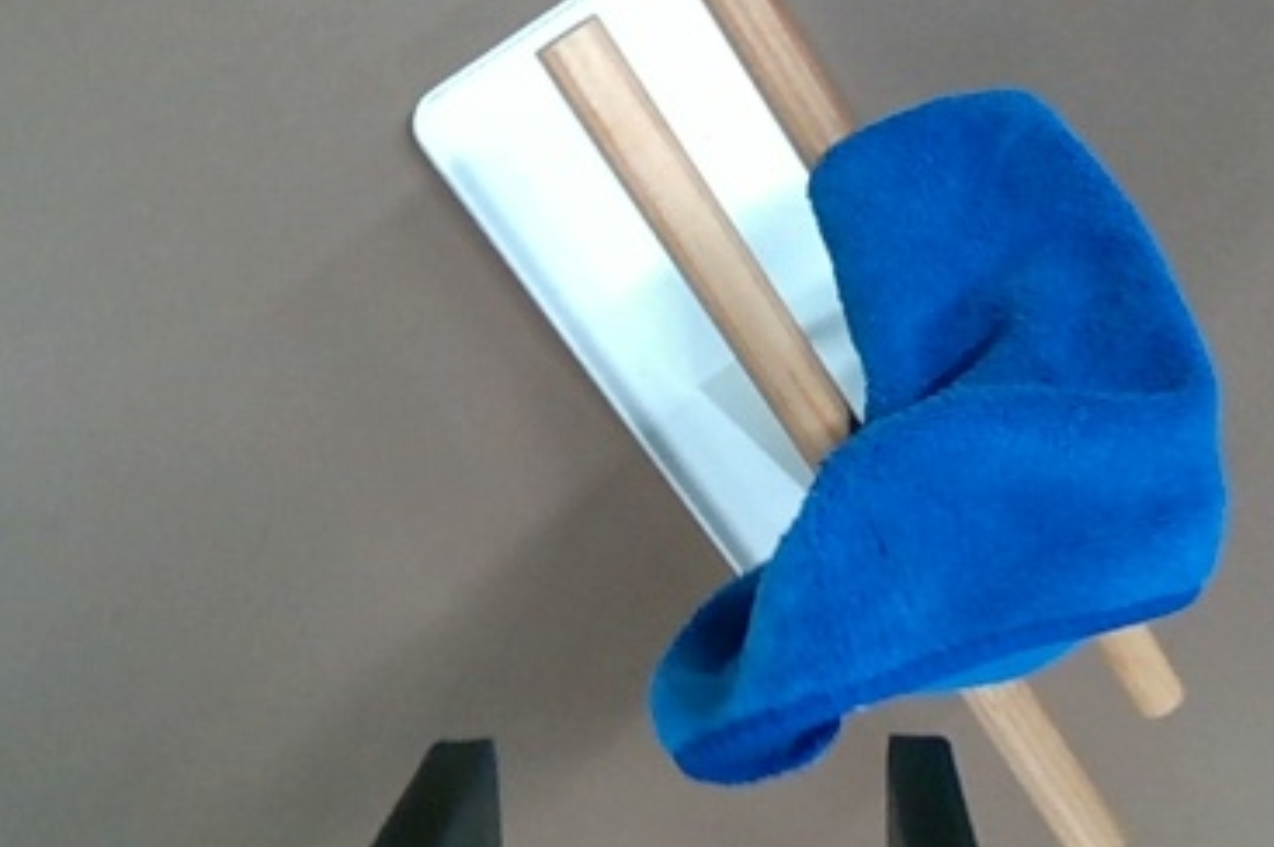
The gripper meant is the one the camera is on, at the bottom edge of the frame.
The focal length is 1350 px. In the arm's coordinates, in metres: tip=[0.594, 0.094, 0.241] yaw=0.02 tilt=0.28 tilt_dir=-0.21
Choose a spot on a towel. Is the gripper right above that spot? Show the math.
Towel: pixel (994, 439)
Where the gripper would land: (518, 389)
Error right in the picture ≈ 0.073 m
Error up in the picture ≈ 0.023 m (as if seen from straight overhead; perspective puts the point's pixel below the landing spot)
Picture right, in the arm's axes = (cos(yaw), sin(yaw)) = (cos(0.02), sin(0.02)) = (1.000, 0.020)
Picture up, in the arm's axes = (-sin(yaw), cos(yaw)) = (-0.020, 1.000)
Move = error right × picture right + error up × picture up = 0.073 × (1.000, 0.020) + 0.023 × (-0.020, 1.000) = (0.073, 0.024) m
New position = tip + move = (0.594, 0.094) + (0.073, 0.024) = (0.667, 0.118) m
Length of the move = √(0.073² + 0.024²) = 0.077 m
Lined up (within 0.02 m)? 0.077 ≥ 0.02, so no
